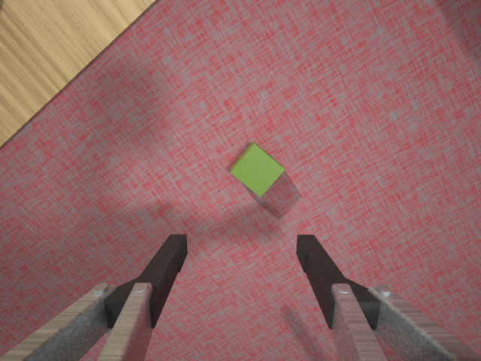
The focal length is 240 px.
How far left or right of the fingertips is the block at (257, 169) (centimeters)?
Something like 1.3 cm to the right.

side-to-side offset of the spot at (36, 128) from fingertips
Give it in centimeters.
For the spot at (36, 128): 18.5 cm to the left.

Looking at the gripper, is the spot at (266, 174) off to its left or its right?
I'm going with right.

